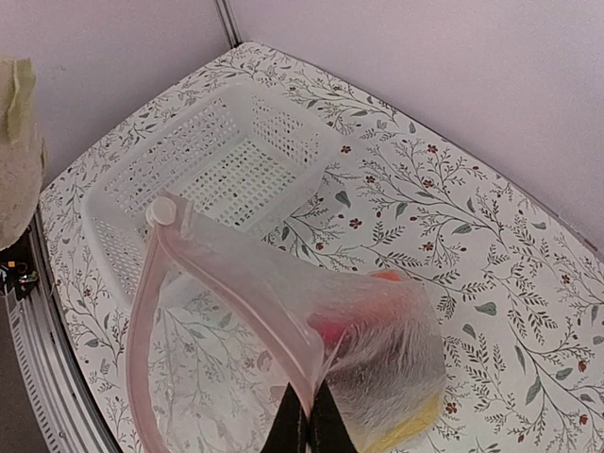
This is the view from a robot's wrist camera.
[request] How far away does the spot at column 41, row 209 sit from the point where this was shot?
[reply] Maybe 59.3 centimetres.
[request] the spot at column 71, row 343 or the spot at column 391, row 77 nearer to camera
[reply] The spot at column 71, row 343, it seems.
[request] how far between the spot at column 391, row 77 and the spot at column 41, row 209
[reply] I get 82.0 centimetres.
